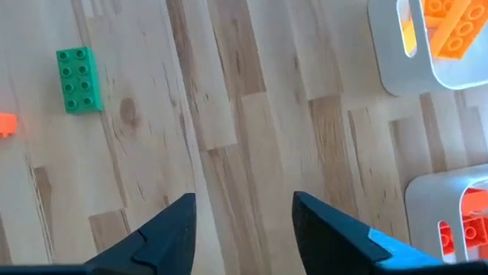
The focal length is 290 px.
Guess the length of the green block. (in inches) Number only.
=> 2.6
